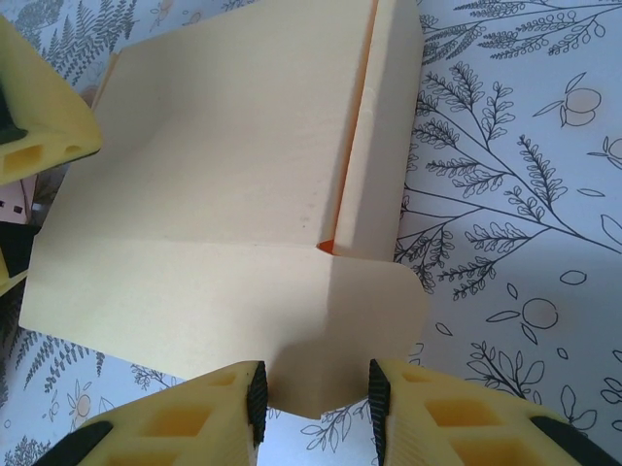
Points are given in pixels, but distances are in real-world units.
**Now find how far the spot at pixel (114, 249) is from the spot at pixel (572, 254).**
Roughly 148 mm

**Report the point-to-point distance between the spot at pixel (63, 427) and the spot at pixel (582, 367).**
Roughly 231 mm

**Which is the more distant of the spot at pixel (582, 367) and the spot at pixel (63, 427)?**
The spot at pixel (63, 427)

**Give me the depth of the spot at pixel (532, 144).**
Roughly 124 mm

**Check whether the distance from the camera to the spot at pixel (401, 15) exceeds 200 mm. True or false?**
False

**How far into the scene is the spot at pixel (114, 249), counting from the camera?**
Roughly 134 mm

